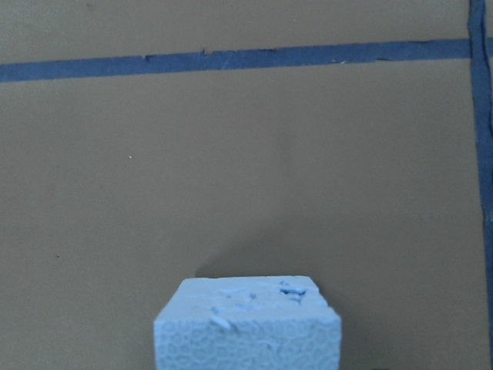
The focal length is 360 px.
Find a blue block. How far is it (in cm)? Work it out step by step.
Location: (254, 323)
Endpoints: (154, 322), (340, 322)
Apparent span = 340 - 154 = 186 px
Physical span: about 6.1 cm
Depth = focal length * physical span / apparent span = 360 * 6.1 / 186 = 11.8 cm
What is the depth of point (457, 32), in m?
0.179
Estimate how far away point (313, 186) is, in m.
0.180
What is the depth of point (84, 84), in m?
0.189
